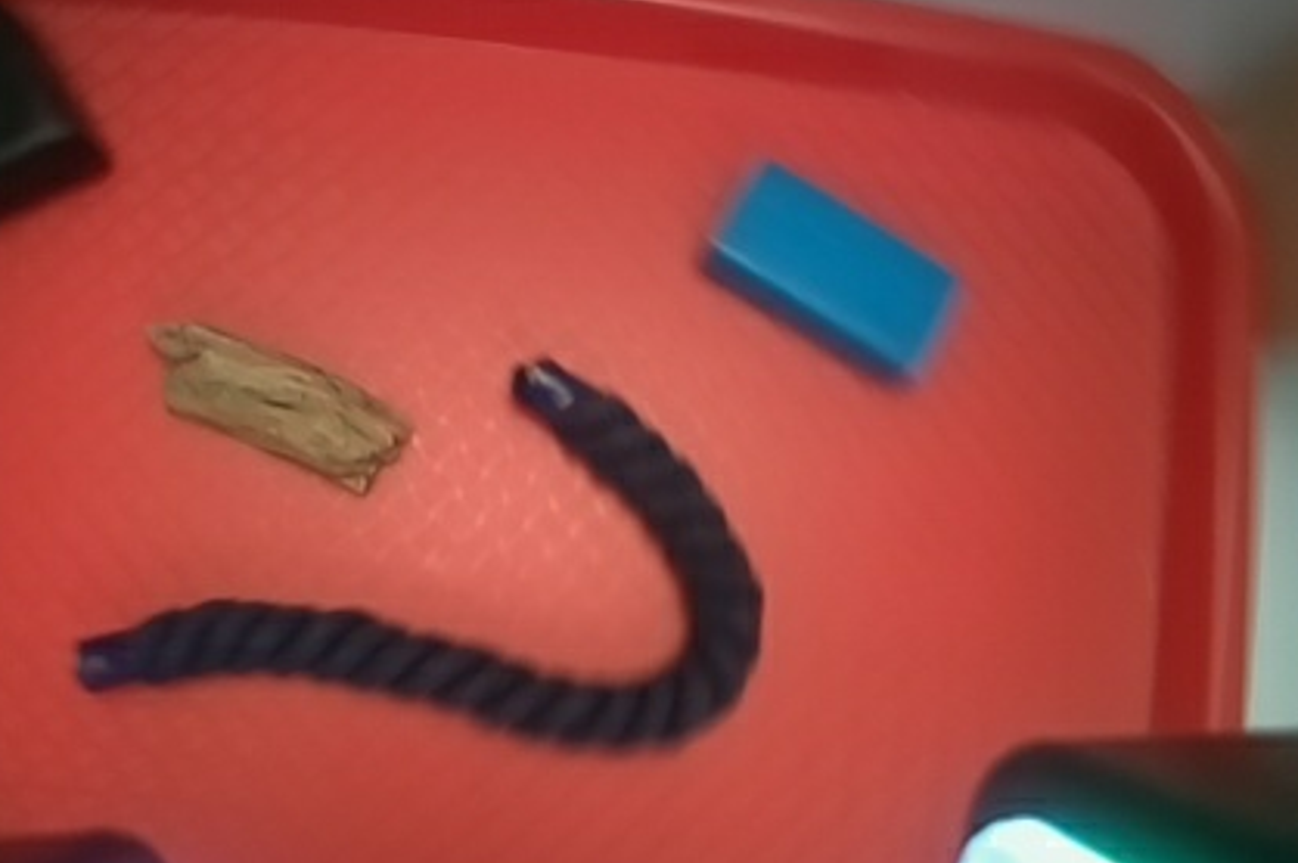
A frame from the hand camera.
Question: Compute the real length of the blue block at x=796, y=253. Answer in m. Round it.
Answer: Around 0.06 m

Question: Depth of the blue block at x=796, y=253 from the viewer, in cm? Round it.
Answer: Around 26 cm

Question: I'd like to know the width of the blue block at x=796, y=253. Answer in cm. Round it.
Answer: Around 3 cm

